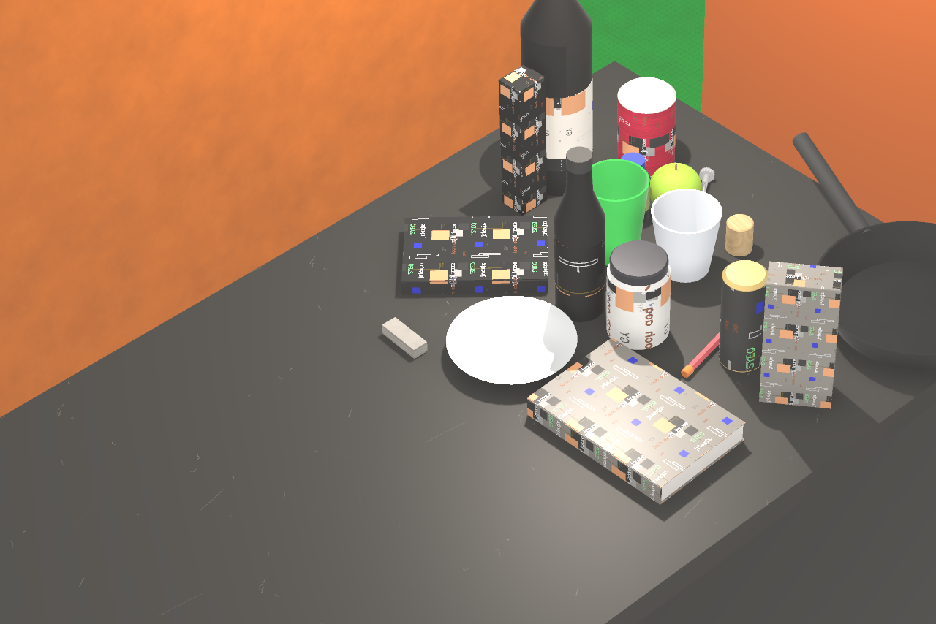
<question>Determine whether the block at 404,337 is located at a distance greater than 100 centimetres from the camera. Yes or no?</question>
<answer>Yes.</answer>
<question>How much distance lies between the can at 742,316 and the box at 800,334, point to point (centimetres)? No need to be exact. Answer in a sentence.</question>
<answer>The straight-line distance between the can at 742,316 and the box at 800,334 is 8 centimetres.</answer>
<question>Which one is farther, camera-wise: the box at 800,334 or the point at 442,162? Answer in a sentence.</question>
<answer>Comparing the point at 442,162 and the box at 800,334, the more distant object is the point at 442,162.</answer>
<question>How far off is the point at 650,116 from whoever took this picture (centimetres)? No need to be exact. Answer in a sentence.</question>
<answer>Relative to the camera, the point at 650,116 sits at a depth of 311 centimetres.</answer>
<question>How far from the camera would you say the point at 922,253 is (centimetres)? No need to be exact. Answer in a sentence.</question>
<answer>Measured from the camera, the point at 922,253 is 303 centimetres away.</answer>
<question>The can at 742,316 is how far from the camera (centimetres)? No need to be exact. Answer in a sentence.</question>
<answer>Looking through the camera, the can at 742,316 is about 284 centimetres away.</answer>
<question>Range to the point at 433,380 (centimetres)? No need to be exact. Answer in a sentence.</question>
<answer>The point at 433,380 appears at a camera distance of 292 centimetres.</answer>
